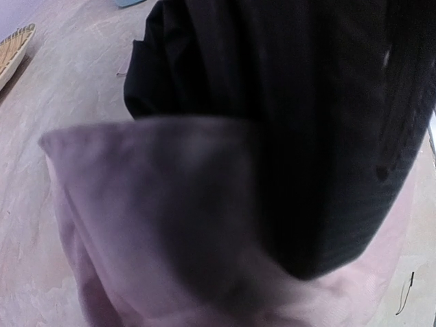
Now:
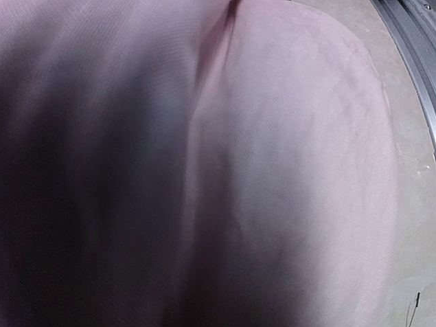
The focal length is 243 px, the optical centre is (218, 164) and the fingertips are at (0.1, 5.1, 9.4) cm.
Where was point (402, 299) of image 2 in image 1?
[398, 277]
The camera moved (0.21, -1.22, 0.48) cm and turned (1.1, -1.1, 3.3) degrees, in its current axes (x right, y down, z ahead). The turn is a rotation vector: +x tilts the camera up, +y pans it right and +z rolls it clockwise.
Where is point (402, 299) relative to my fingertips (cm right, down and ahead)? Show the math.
Match in image 1: (398, 277)
Lens distortion: too large to triangulate
Estimated depth ≈ 8.1 cm
Right of the camera ≈ 9.0 cm
Down from the camera ≈ 6.6 cm
Offset = (right, down, depth) - fingertips = (9.0, 6.6, 8.1) - (0.1, 5.1, 9.4) = (8.9, 1.5, -1.3) cm
Would the fingertips close on that exact spot? no
